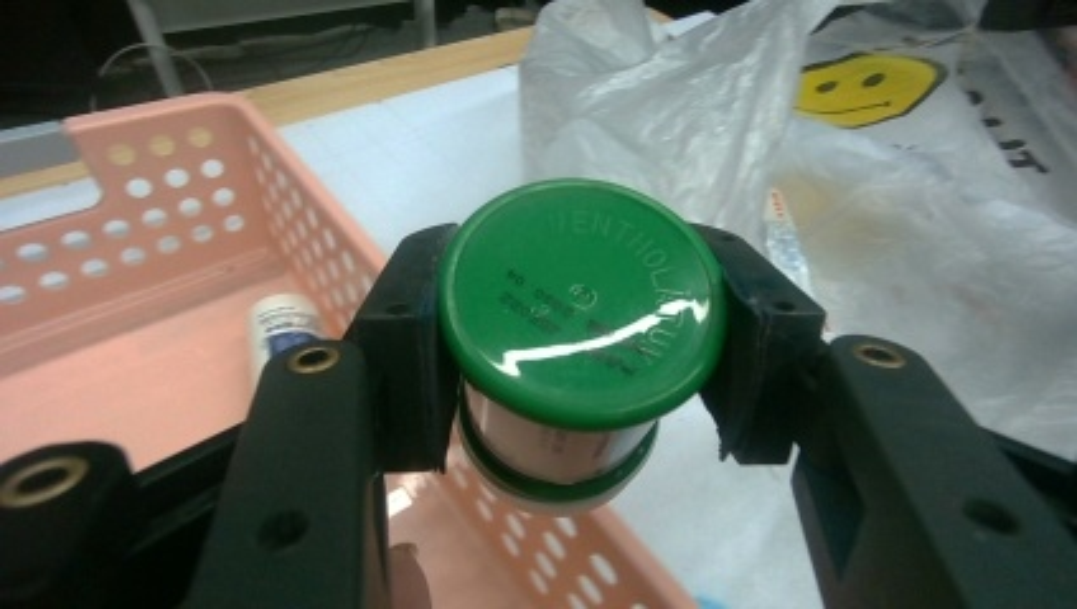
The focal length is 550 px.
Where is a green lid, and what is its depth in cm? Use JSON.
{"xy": [580, 303], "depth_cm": 6.9}
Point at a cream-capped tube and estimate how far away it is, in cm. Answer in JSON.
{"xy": [283, 320], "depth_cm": 22.4}
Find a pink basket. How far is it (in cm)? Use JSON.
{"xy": [214, 229], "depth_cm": 26.8}
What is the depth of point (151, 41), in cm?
131.7
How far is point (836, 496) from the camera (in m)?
0.07
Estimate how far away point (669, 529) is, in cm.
21.8
